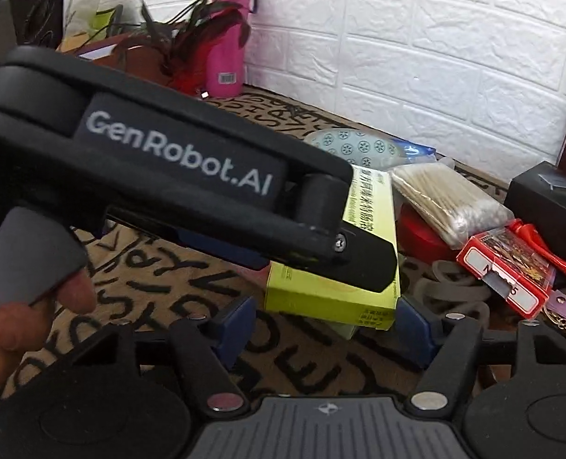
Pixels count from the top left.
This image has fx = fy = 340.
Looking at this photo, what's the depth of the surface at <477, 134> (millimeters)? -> 363 mm.
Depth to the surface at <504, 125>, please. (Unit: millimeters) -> 333 mm, roughly.
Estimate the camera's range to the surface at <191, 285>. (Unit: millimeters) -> The depth is 221 mm.
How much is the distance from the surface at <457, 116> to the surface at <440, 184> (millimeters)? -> About 201 mm apart.
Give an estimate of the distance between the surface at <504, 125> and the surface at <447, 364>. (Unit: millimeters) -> About 375 mm.
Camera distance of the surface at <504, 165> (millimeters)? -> 353 mm.
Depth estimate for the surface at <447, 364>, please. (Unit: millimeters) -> Roughly 68 mm.
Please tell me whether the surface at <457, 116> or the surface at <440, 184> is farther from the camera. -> The surface at <457, 116> is the farther one.
